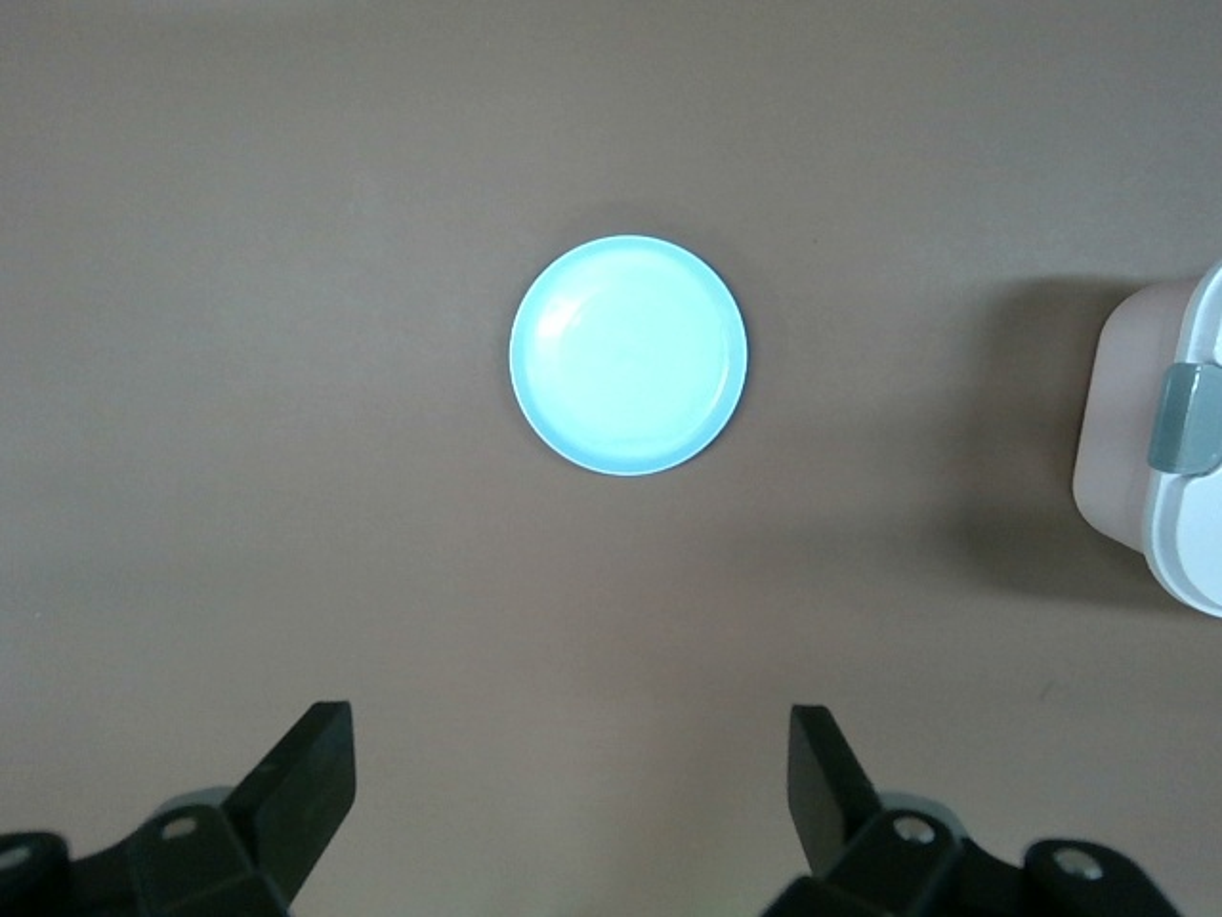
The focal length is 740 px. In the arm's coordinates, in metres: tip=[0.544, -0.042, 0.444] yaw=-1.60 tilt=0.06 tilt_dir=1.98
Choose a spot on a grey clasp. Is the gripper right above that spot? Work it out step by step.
Grey clasp: pixel (1188, 415)
Where the gripper would land: (632, 481)
Gap right in the image ≈ 0.332 m
Gap up in the image ≈ 0.056 m
Image right, in the arm's axes = (cos(yaw), sin(yaw)) = (cos(-1.60), sin(-1.60)) = (-0.029, -1.000)
Image up, in the arm's axes = (-sin(yaw), cos(yaw)) = (1.000, -0.029)
Move = gap right × image right + gap up × image up = 0.332 × (-0.029, -1.000) + 0.056 × (1.000, -0.029) = (0.046, -0.334) m
Target = tip + move = (0.544, -0.042) + (0.046, -0.334) = (0.590, -0.376) m
Distance to move = √(0.046² + (-0.334)²) = 0.337 m
Lined up (within 0.02 m)? 0.337 ≥ 0.02, so no
